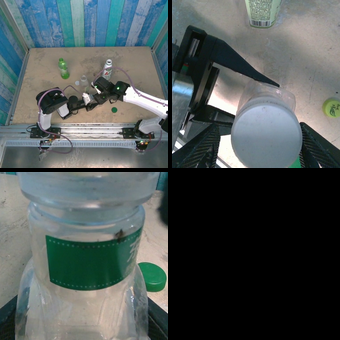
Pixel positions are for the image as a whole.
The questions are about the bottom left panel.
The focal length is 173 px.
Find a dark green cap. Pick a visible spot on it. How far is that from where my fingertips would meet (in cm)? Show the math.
Where the fingertips would meet: pixel (80, 295), depth ≈ 9.5 cm
Dark green cap: pixel (151, 277), depth ≈ 20.1 cm
Ahead = object depth − fingertip depth = 20.1 − 9.5 = 10.6 cm
Right of the fingertips ≈ 8.4 cm
Down from the fingertips ≈ 1.5 cm
Total distance = √(ahead² + right² + down²) = √(10.6² + 8.4² + 1.5²) = 13.6 cm
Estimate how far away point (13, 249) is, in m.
0.264
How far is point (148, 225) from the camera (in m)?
0.328
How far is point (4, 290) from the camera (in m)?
0.197
